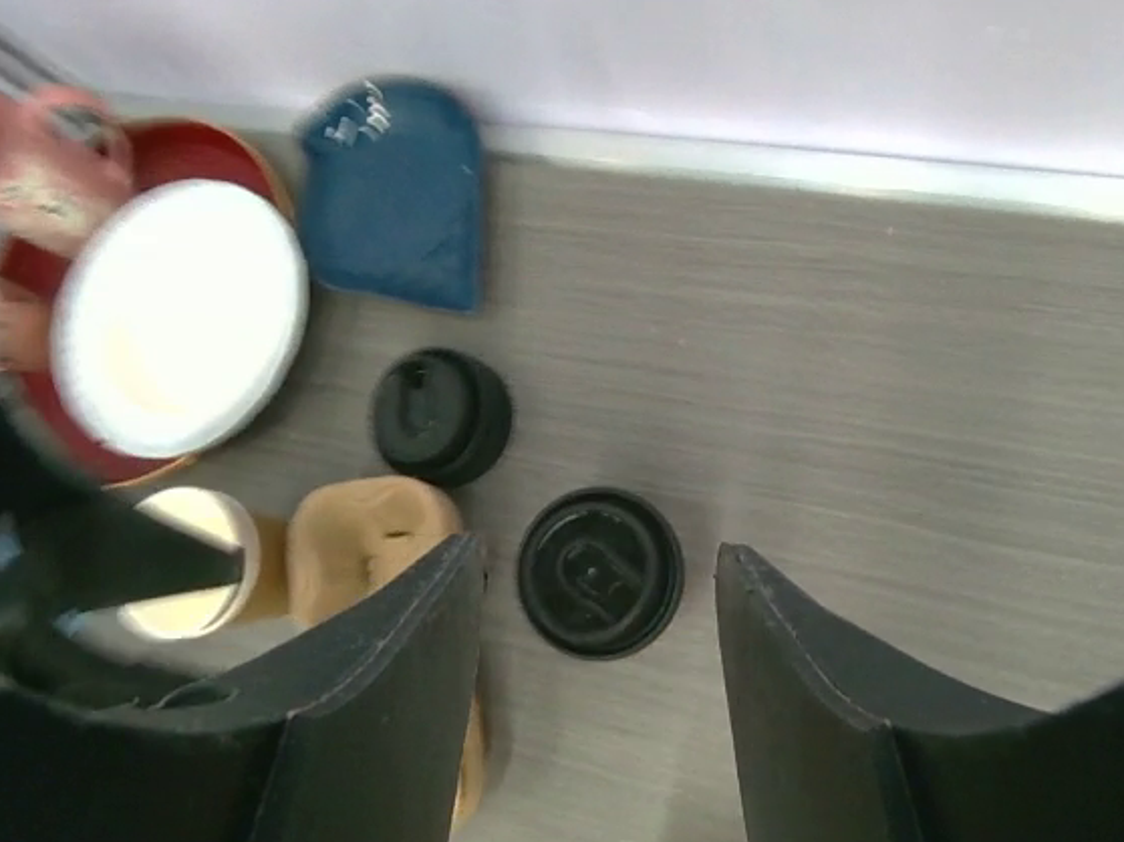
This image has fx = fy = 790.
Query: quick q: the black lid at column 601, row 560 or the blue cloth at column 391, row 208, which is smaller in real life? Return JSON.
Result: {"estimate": "black lid"}
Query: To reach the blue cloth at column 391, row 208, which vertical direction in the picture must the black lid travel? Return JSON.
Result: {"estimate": "up"}
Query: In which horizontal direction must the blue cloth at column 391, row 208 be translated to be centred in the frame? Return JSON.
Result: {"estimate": "right"}
